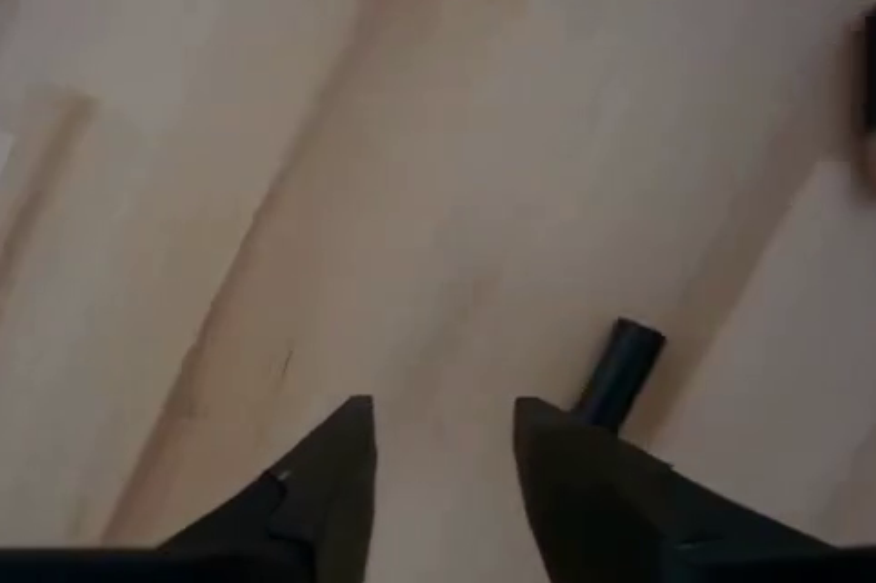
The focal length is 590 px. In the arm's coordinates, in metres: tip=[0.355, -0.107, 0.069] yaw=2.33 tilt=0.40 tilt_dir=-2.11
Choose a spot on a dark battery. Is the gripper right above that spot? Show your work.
Dark battery: at (617, 371)
Spot straight below the gripper: (449, 389)
Offset right in the image ≈ 0.049 m
Offset up in the image ≈ 0.006 m
Image right, in the arm's axes = (cos(yaw), sin(yaw)) = (cos(2.33), sin(2.33)) = (-0.688, 0.725)
Image up, in the arm's axes = (-sin(yaw), cos(yaw)) = (-0.725, -0.688)
Move = offset right × image right + offset up × image up = 0.049 × (-0.688, 0.725) + 0.006 × (-0.725, -0.688) = (-0.038, 0.031) m
Goal = tip + move = (0.355, -0.107) + (-0.038, 0.031) = (0.317, -0.076) m
Distance to move = √((-0.038)² + 0.031²) = 0.049 m
Lined up (within 0.02 m)? 0.049 ≥ 0.02, so no
